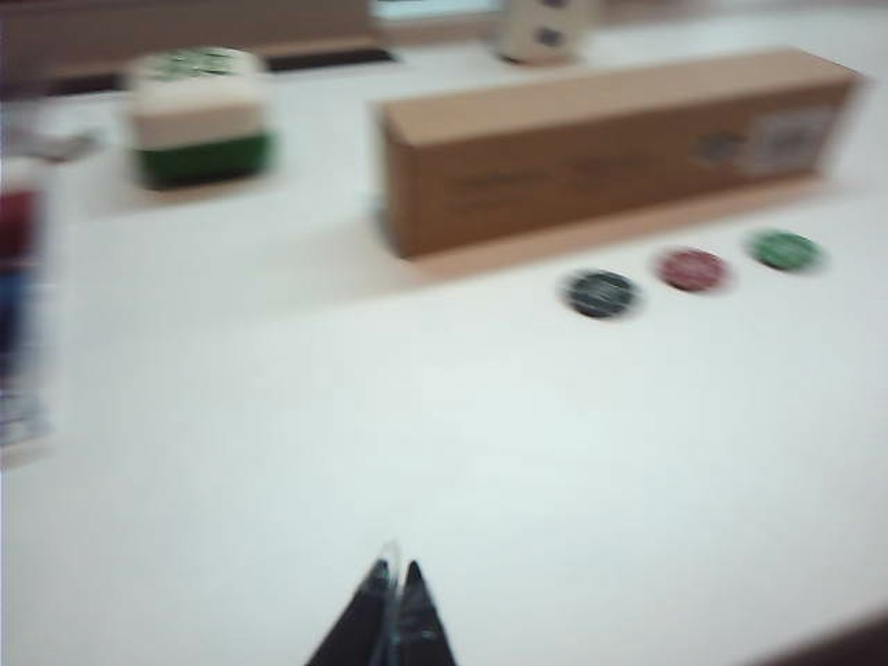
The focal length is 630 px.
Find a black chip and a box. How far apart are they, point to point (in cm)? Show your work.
Black chip: at (602, 294), depth ~ 32.5 cm
Box: at (494, 163), depth ~ 32.9 cm
Offset in the image plane ~ 8.9 cm
Depth offset = 32.9 - 32.5 = 0.4 cm
Straight-line distance = sqrt(offset in the image plane**2 + depth offset**2) = sqrt(8.9**2 + 0.4**2) = 8.9 cm
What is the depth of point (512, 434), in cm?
25.7
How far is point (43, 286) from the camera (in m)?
0.33
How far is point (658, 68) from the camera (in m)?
0.39
